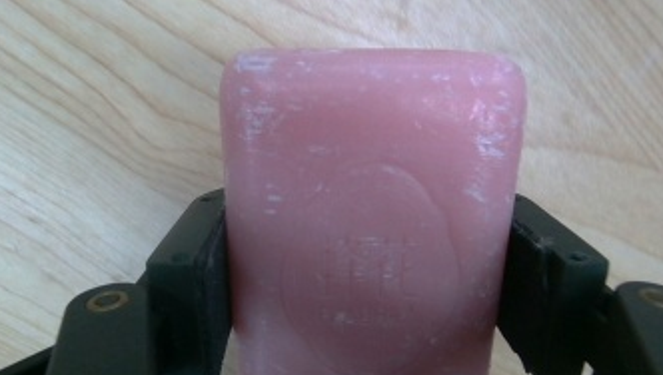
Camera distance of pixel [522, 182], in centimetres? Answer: 12 centimetres.
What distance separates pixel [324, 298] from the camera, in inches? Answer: 3 inches.
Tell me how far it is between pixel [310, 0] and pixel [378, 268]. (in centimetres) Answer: 7 centimetres.
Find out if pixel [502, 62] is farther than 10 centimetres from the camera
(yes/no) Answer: No.
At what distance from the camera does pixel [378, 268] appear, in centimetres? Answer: 7 centimetres.
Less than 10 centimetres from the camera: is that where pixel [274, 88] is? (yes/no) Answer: Yes.
